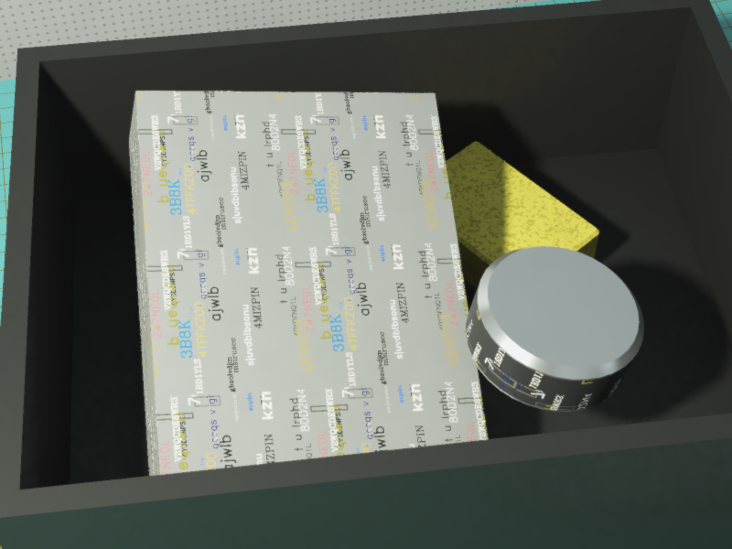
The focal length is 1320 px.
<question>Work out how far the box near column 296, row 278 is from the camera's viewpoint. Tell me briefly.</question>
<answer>I'd say 66.4 centimeters.</answer>
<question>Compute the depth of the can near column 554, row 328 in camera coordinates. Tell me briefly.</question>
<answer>Its depth is about 64.0 centimeters.</answer>
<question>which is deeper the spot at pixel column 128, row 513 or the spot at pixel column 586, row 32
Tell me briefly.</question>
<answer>The spot at pixel column 586, row 32.</answer>
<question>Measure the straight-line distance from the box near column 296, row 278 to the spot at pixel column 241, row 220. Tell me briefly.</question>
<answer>Roughly 4.1 centimeters in a straight line.</answer>
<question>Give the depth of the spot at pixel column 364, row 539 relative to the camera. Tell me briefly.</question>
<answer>Roughly 61.4 centimeters from the viewpoint.</answer>
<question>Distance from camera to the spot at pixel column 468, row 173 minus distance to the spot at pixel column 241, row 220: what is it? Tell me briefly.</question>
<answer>12.4 centimeters farther.</answer>
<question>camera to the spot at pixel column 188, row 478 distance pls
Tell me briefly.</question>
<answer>57.1 centimeters from the camera.</answer>
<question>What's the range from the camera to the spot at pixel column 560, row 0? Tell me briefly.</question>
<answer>Maybe 95.7 centimeters.</answer>
